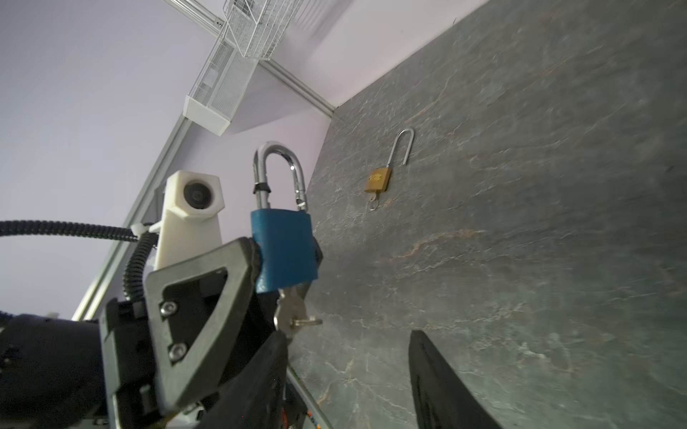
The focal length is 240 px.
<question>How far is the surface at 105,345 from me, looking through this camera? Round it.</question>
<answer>It's roughly 12 cm from the lens.</answer>
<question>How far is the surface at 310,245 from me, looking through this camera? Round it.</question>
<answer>It's roughly 13 cm from the lens.</answer>
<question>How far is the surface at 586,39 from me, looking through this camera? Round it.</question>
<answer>It's roughly 27 cm from the lens.</answer>
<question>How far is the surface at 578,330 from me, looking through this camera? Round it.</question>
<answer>It's roughly 20 cm from the lens.</answer>
